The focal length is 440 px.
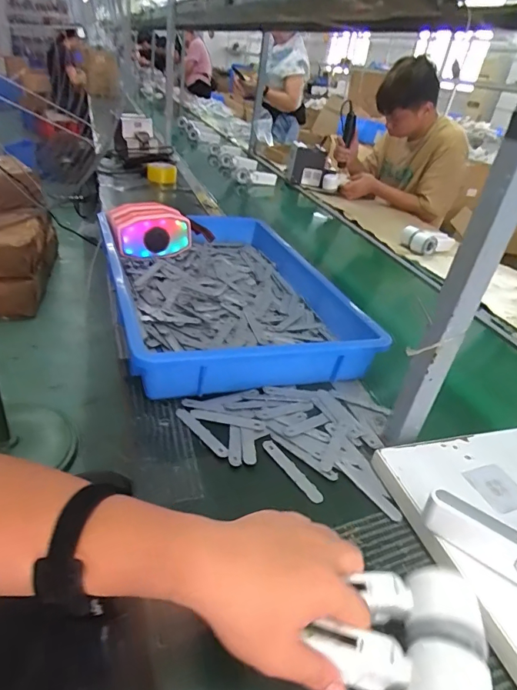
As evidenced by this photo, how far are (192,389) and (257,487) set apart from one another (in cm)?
15.5

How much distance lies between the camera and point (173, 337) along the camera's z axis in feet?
2.155

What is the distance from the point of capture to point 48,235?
238.1 centimetres

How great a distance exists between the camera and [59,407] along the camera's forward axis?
5.120 ft

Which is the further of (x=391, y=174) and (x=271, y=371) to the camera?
(x=391, y=174)

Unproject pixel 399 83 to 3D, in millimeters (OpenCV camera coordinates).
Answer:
(446, -827, 1380)

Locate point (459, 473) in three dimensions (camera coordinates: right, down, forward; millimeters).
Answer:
(230, 147, 505)

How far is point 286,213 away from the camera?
2.005m

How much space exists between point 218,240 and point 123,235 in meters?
0.245

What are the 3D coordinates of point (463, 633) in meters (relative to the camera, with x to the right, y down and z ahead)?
(0.154, 0.216, 0.332)

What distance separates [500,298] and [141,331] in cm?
83.3

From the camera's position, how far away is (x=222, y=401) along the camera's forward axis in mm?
578

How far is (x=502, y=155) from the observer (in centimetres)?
38.5

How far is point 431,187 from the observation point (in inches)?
61.46

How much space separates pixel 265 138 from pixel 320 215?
0.709 m

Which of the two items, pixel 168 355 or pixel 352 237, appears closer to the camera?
pixel 168 355

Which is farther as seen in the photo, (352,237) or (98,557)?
(352,237)

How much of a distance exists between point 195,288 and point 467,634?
626mm

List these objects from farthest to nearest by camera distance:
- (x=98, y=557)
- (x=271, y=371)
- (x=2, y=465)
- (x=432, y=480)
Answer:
(x=271, y=371) → (x=432, y=480) → (x=2, y=465) → (x=98, y=557)

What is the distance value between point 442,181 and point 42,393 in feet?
5.383

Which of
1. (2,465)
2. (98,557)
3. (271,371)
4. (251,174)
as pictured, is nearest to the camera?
(98,557)

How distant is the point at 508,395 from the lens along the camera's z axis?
33.57 inches

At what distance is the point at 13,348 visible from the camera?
1.771 meters
